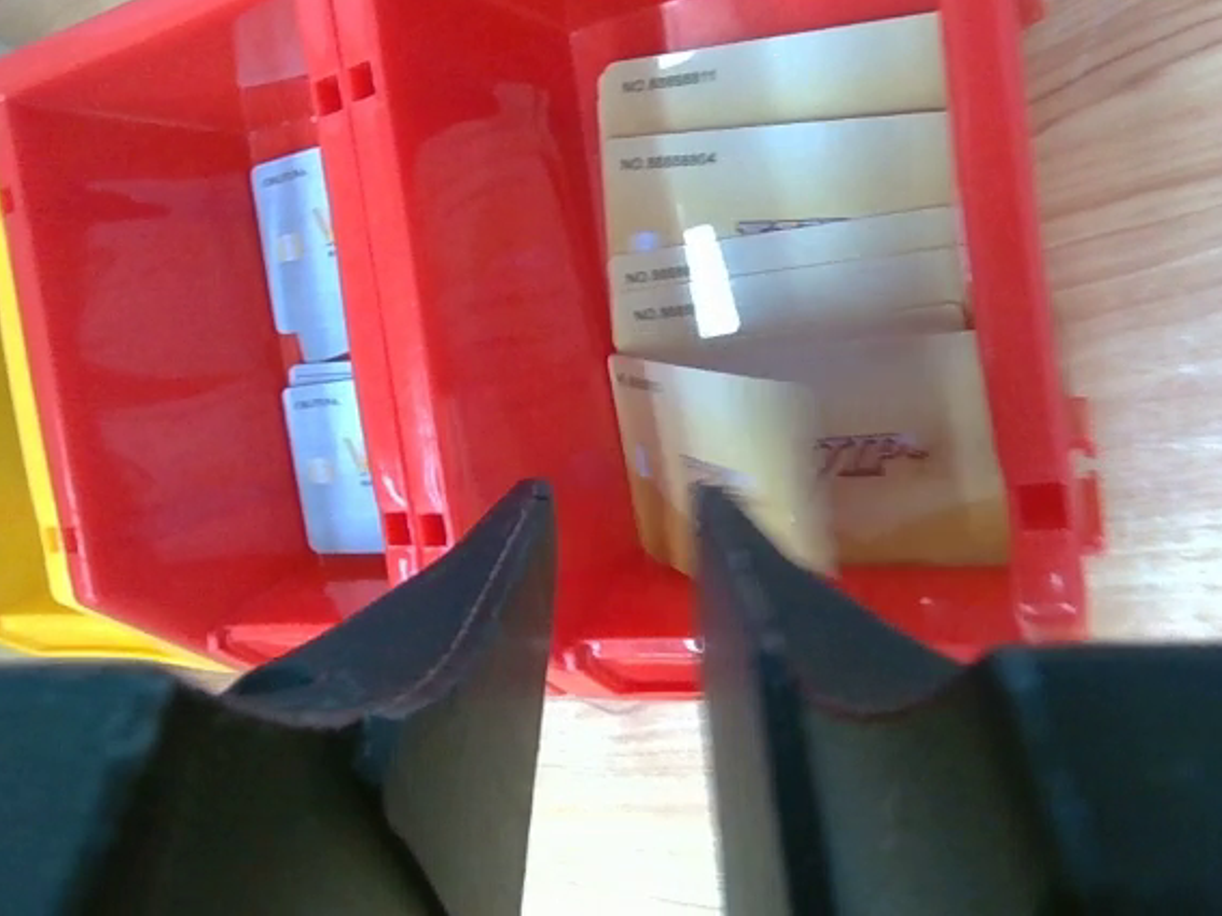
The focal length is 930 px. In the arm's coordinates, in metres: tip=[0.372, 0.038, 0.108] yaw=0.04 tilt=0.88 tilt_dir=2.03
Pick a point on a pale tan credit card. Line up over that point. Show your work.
Pale tan credit card: pixel (733, 421)
Where the gripper would land: (743, 442)
Gap right in the image: about -0.003 m
Gap up in the image: about 0.005 m
Image right, in the arm's axes = (cos(yaw), sin(yaw)) = (cos(0.04), sin(0.04)) = (0.999, 0.040)
Image up, in the arm's axes = (-sin(yaw), cos(yaw)) = (-0.040, 0.999)
Move = gap right * image right + gap up * image up = -0.003 * (0.999, 0.040) + 0.005 * (-0.040, 0.999) = (-0.003, 0.005) m
Target = tip + move = (0.372, 0.038) + (-0.003, 0.005) = (0.369, 0.043) m
Length of the move = sqrt((-0.003)^2 + 0.005^2) = 0.006 m
Lined up before moving (within 0.02 m)? 0.006 < 0.02, so yes
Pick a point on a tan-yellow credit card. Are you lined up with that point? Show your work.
Tan-yellow credit card: pixel (854, 70)
Where the gripper would land: (743, 442)
Gap right in the image: about 0.021 m
Gap up in the image: about 0.084 m
Image right, in the arm's axes = (cos(yaw), sin(yaw)) = (cos(0.04), sin(0.04)) = (0.999, 0.040)
Image up, in the arm's axes = (-sin(yaw), cos(yaw)) = (-0.040, 0.999)
Move = gap right * image right + gap up * image up = 0.021 * (0.999, 0.040) + 0.084 * (-0.040, 0.999) = (0.018, 0.085) m
Target = tip + move = (0.372, 0.038) + (0.018, 0.085) = (0.390, 0.123) m
Length of the move = sqrt(0.018^2 + 0.085^2) = 0.087 m
Lined up (within 0.02 m)? 0.087 >= 0.02, so no
